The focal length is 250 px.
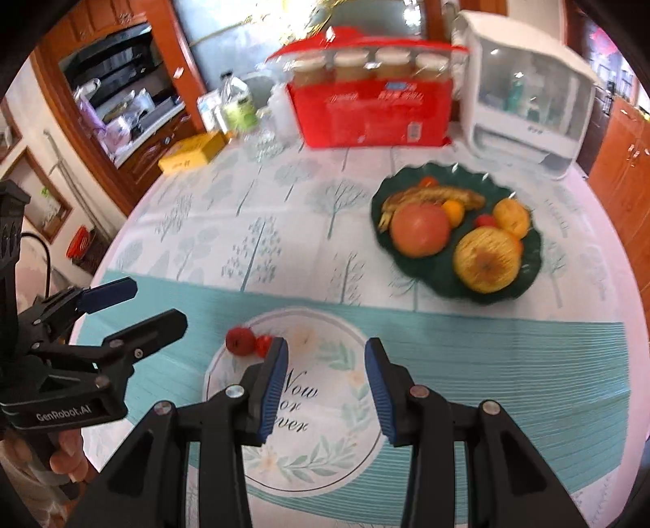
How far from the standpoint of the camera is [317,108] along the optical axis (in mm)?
345

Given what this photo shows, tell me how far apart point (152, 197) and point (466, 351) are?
2.316 ft

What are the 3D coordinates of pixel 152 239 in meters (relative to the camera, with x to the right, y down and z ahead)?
(-0.340, -0.079, 0.396)

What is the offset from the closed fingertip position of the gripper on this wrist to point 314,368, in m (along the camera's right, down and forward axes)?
(-0.013, 0.051, 0.106)

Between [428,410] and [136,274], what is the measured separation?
18.77 inches

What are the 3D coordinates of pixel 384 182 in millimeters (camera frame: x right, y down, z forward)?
(80, -133, 317)

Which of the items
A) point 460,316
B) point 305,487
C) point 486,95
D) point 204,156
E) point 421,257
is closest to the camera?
point 305,487

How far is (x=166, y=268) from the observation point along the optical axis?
1.130 feet

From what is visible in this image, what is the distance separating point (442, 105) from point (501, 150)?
14.9 centimetres

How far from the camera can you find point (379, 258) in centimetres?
28.7

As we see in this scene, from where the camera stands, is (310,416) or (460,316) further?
(460,316)

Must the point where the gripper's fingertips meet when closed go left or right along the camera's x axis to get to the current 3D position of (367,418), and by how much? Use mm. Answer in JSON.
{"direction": "right", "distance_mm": 37}

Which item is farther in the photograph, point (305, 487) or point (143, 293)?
point (143, 293)

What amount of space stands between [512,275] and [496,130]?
291 mm

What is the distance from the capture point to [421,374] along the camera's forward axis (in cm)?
21.3

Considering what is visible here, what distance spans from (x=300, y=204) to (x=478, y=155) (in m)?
0.35

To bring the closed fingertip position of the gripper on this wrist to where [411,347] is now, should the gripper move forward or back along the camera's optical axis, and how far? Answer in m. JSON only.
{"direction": "forward", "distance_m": 0.099}

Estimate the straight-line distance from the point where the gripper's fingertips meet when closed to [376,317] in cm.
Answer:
13.3

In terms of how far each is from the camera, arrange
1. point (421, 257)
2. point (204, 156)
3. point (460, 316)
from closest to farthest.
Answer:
point (460, 316), point (421, 257), point (204, 156)

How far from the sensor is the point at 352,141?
40.8 centimetres

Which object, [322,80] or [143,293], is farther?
[143,293]

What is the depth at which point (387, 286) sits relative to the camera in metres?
0.27

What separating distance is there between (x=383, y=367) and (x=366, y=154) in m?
0.41

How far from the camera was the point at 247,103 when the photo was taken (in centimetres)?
45.2

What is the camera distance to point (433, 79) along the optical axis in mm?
268

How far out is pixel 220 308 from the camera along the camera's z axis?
0.29 meters

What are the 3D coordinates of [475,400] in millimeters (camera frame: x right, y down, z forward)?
(144, 117, 187)
